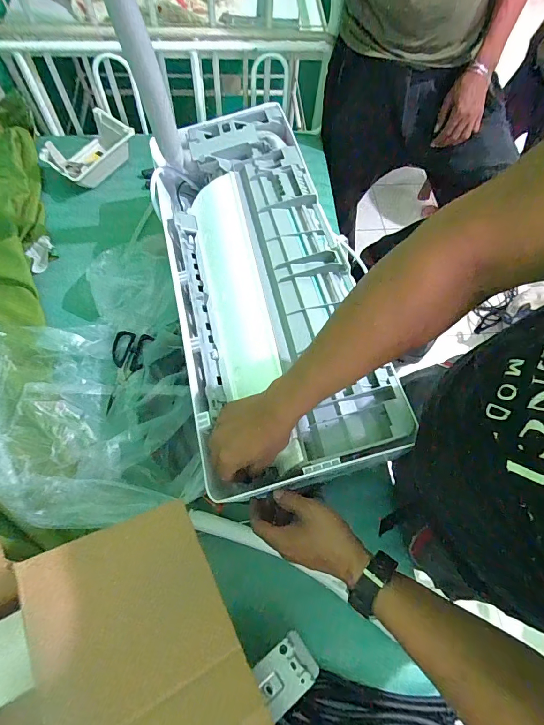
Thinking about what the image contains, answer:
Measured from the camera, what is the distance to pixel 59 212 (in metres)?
0.906

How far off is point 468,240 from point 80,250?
855 mm

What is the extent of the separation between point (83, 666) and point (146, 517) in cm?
13.7

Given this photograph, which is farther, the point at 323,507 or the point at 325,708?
the point at 325,708

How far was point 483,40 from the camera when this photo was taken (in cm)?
80.9

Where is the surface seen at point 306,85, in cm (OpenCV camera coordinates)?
(15.5, -122.8, 166.3)

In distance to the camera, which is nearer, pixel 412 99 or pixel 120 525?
pixel 120 525

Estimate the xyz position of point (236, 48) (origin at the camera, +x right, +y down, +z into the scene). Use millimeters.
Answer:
(-87, -772, 922)

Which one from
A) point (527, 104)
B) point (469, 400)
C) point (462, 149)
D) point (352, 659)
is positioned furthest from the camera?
point (527, 104)

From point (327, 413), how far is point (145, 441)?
32.1cm

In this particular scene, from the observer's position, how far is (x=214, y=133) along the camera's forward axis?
2.464 ft

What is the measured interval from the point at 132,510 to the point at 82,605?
8.79 inches

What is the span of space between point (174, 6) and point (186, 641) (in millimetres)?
1530

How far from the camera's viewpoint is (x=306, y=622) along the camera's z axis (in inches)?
24.01

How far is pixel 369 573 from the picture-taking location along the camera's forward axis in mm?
385

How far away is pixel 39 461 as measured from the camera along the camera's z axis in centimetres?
63.9

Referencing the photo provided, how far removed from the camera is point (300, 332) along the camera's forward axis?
0.537 meters

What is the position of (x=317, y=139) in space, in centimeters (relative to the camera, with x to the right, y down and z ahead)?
(13.0, -63.9, 107.7)

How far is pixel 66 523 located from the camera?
1.850ft

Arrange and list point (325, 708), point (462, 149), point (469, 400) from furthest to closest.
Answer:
point (462, 149)
point (325, 708)
point (469, 400)

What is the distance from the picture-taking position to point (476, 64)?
2.689 ft

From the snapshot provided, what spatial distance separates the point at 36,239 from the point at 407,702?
42.80 inches

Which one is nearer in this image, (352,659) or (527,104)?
(352,659)
